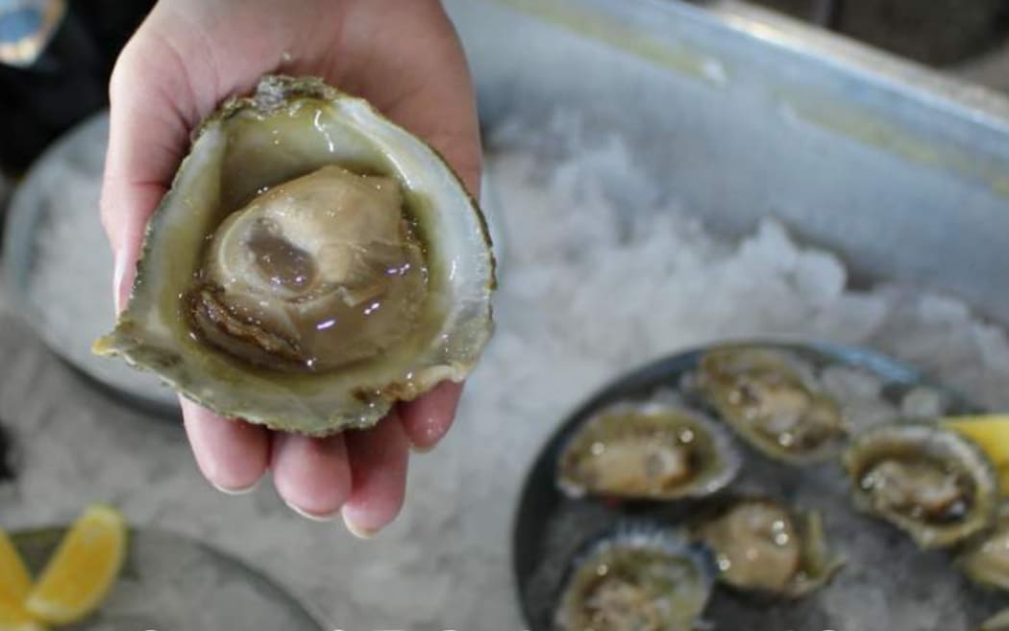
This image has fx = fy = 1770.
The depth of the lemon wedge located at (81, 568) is 29.4 inches.
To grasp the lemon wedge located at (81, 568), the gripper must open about 1.1 inches.
